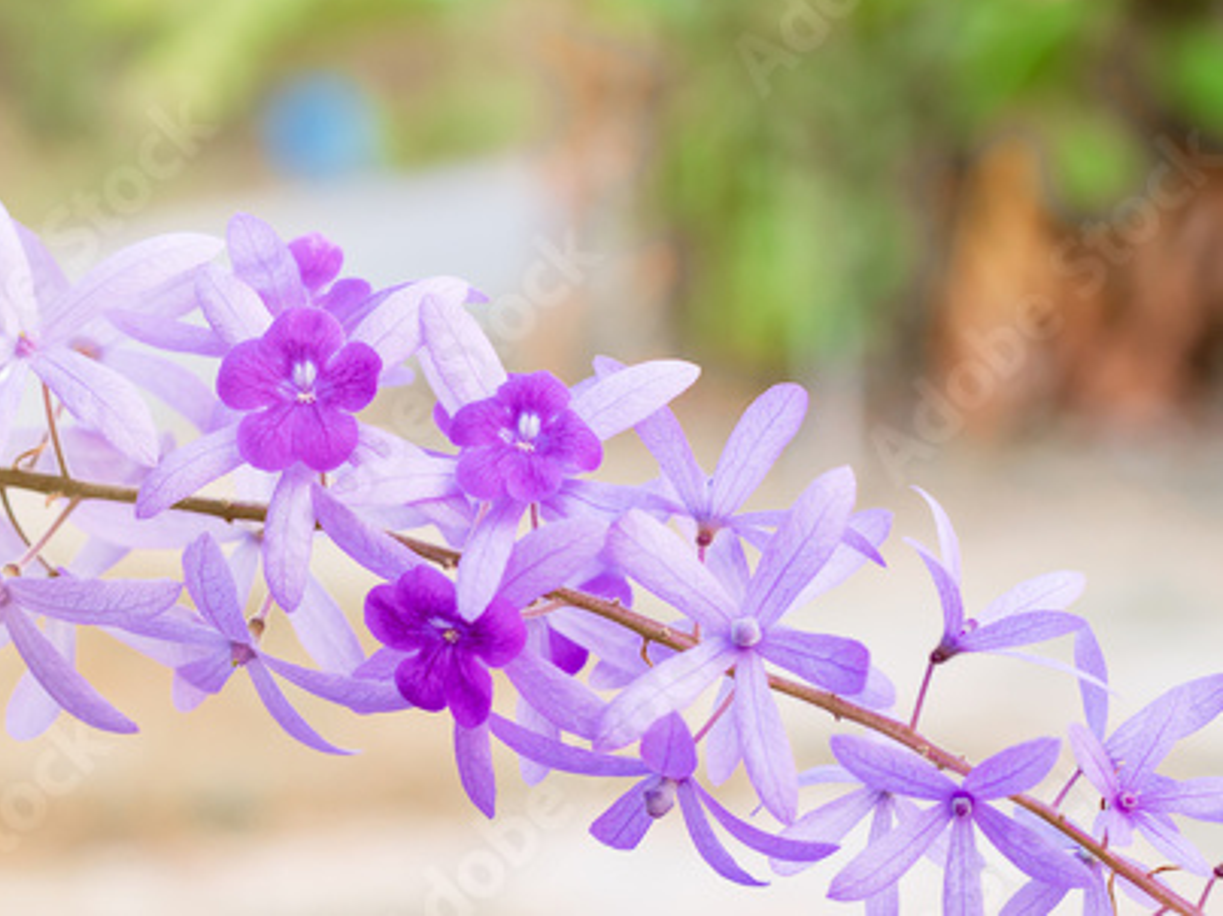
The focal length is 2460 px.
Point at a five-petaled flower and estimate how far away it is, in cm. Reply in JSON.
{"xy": [298, 392], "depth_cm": 24.7}
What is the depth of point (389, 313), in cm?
25.5
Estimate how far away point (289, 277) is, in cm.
26.1
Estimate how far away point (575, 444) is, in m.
0.247
